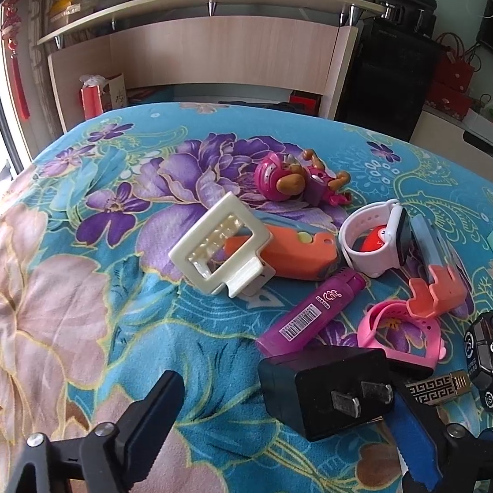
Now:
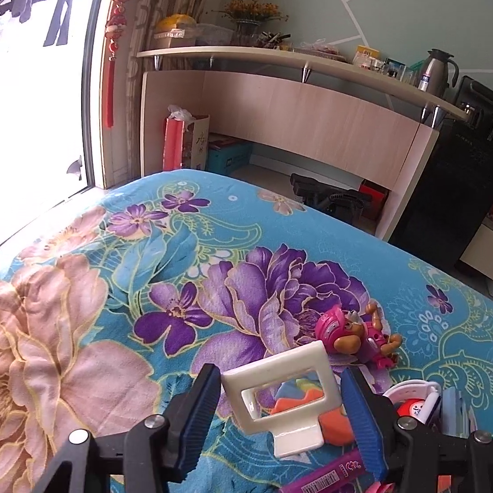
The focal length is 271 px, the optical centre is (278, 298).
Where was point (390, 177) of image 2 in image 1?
[318, 83]
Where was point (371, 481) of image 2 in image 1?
[362, 315]
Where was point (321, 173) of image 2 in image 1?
[248, 95]
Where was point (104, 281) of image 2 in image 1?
[44, 213]
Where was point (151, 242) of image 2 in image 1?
[82, 169]
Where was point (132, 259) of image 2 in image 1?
[67, 187]
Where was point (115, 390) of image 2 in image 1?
[65, 295]
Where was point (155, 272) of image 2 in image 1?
[90, 187]
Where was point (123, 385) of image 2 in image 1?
[71, 286]
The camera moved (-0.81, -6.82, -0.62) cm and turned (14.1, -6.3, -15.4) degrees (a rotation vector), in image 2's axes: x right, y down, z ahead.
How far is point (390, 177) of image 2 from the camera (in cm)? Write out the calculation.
In image 1: (318, 83)
Lens distortion: too large to triangulate
Estimated depth ≈ 117.9 cm
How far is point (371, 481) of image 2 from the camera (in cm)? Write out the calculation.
In image 1: (362, 315)
Lens distortion: too large to triangulate
Estimated depth ≈ 15.6 cm
